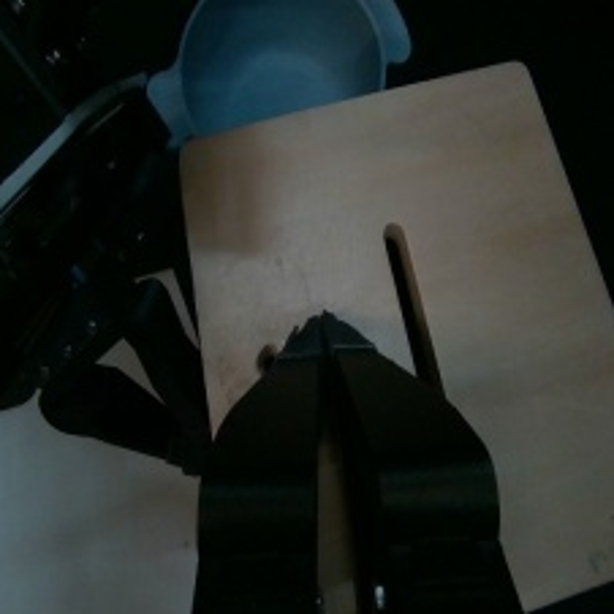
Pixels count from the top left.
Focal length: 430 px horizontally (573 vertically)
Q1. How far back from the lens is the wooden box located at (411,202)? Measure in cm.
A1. About 15.0 cm.

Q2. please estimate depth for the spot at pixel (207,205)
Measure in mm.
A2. The depth is 144 mm.

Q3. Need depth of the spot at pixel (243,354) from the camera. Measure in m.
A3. I'd say 0.135 m.

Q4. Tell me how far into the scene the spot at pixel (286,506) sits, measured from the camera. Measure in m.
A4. 0.071 m from the camera.

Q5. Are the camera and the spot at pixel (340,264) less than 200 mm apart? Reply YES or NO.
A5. YES

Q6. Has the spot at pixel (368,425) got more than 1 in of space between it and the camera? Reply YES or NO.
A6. YES

